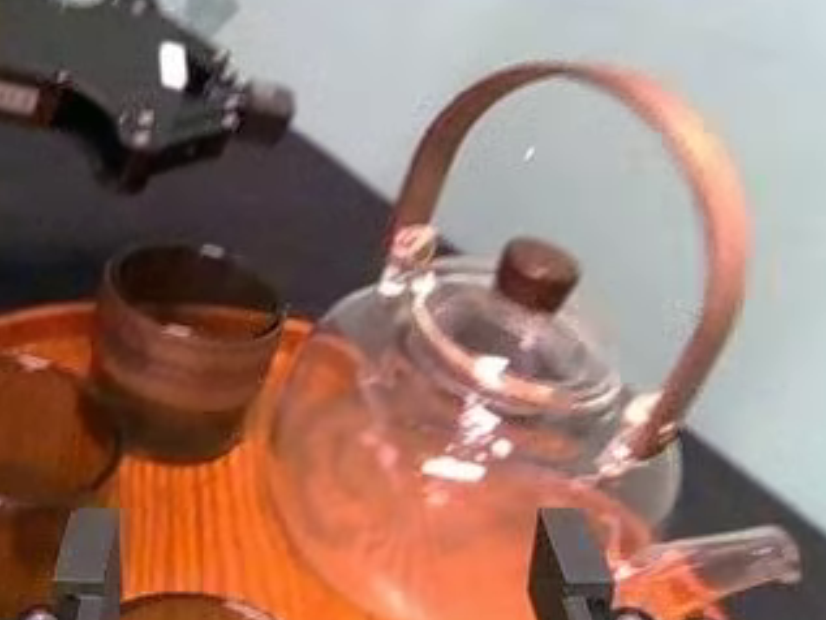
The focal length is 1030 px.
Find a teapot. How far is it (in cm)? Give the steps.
Location: (452, 405)
Endpoints: (282, 394), (731, 329)
Apparent size = √((731 − 282)² + (394 − 329)²) = 454 px
Real size ≈ 14.8 cm
Depth = focal length × real size / apparent size = 1030 × 14.8 / 454 = 33.6 cm
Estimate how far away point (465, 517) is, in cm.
32.2
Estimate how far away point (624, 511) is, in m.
0.324
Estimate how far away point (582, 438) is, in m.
0.327
